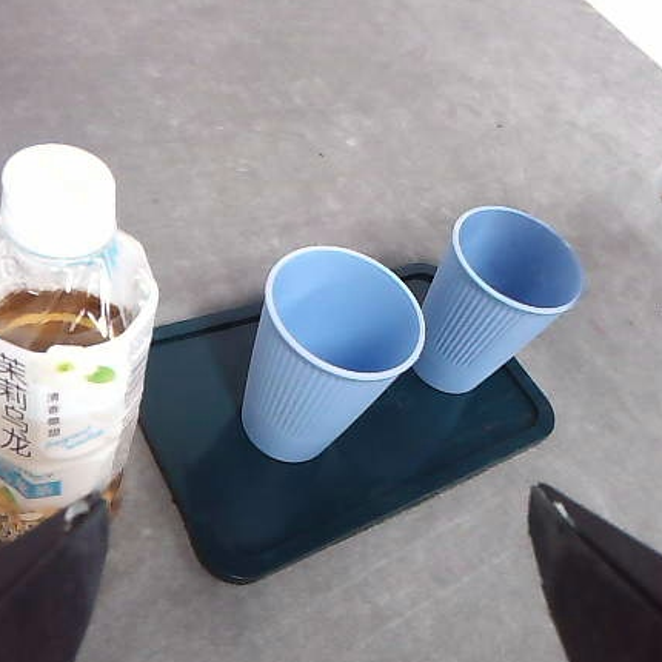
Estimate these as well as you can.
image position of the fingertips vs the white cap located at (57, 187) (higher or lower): lower
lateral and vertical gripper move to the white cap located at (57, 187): 3.1 inches to the left and 1.6 inches up
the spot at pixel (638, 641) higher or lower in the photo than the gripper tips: lower
